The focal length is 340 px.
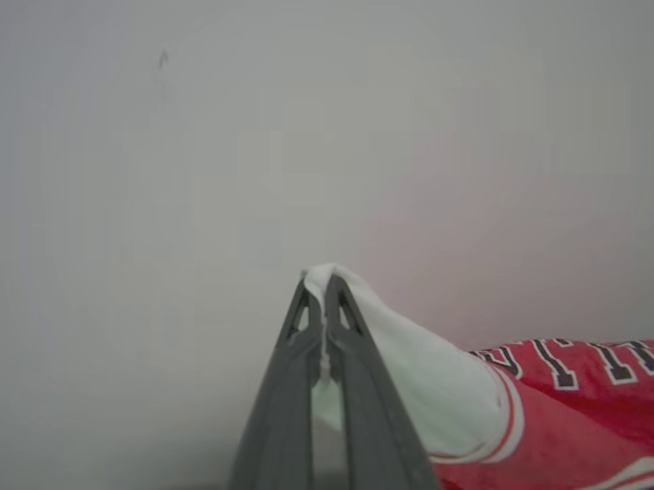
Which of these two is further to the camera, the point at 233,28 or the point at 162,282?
the point at 162,282

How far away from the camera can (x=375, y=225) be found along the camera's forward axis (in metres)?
0.28

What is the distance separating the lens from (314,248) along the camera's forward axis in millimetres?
277

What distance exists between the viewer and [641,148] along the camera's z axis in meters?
0.23

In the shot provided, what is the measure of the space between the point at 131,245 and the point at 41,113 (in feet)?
0.40

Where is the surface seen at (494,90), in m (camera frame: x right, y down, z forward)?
(0.126, -0.116, 0.246)

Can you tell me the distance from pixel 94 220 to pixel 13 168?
72 mm

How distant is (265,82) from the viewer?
262 millimetres

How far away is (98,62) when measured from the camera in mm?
240

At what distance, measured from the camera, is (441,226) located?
0.916ft

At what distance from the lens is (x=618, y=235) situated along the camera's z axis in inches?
10.57

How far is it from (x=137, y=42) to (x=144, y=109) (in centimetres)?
4.8

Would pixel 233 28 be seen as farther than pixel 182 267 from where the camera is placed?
No

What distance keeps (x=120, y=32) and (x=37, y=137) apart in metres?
0.11

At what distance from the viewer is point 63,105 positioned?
0.25 meters

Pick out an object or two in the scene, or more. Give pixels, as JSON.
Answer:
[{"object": "garment", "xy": [604, 416]}]

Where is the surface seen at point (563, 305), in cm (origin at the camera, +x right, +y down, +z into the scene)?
(22.5, 5.8, 31.6)
